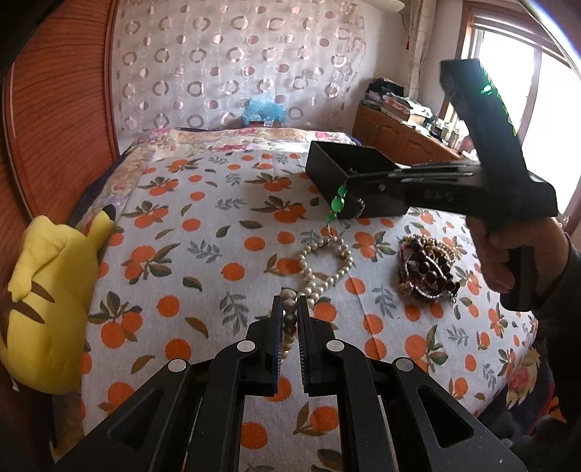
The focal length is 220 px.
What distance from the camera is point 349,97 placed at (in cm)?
184.6

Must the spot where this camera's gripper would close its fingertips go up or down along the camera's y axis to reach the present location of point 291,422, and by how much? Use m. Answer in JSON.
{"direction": "down", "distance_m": 0.085}

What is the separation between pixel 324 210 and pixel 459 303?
0.215 m

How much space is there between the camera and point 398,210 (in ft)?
0.991

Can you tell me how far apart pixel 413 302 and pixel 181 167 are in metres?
0.377

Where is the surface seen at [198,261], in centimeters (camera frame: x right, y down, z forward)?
(-8.8, 1.4, 20.1)

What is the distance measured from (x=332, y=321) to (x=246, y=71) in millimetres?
2111

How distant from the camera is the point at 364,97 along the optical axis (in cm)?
188.3

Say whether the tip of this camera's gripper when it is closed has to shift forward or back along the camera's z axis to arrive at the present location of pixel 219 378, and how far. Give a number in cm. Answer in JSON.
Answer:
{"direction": "back", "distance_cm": 7.1}

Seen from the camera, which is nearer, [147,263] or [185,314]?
[185,314]

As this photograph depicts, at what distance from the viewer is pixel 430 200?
115 mm

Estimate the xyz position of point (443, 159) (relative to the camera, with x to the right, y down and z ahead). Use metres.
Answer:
(1.072, -0.607, 1.200)

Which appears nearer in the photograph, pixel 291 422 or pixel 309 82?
pixel 291 422

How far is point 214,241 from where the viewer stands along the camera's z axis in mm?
220

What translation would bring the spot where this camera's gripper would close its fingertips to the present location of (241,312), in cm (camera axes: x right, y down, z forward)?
(-3.9, 1.8, 4.3)

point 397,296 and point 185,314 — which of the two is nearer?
point 185,314

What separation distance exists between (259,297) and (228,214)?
0.381 ft

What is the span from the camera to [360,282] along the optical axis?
0.213 m

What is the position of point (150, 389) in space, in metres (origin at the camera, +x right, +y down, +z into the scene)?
(-0.044, 0.045, 0.050)

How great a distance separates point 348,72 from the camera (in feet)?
5.344

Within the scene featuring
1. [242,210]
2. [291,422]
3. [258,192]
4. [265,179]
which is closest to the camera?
[291,422]

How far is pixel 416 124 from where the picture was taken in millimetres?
1464

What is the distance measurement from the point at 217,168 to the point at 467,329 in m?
0.415

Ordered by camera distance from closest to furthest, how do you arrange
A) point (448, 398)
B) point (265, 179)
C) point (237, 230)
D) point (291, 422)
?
point (448, 398) < point (291, 422) < point (237, 230) < point (265, 179)

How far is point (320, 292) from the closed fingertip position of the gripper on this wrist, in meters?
0.072

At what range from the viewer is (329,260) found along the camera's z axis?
228mm

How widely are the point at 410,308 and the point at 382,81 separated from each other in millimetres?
2324
